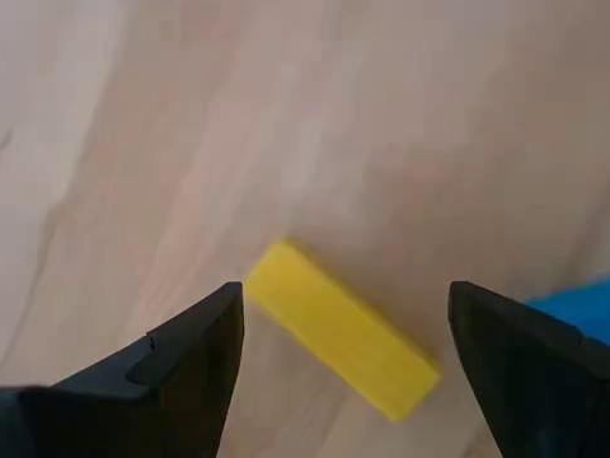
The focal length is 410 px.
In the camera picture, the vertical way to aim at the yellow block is down.
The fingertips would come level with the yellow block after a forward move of 2.5 centimetres.
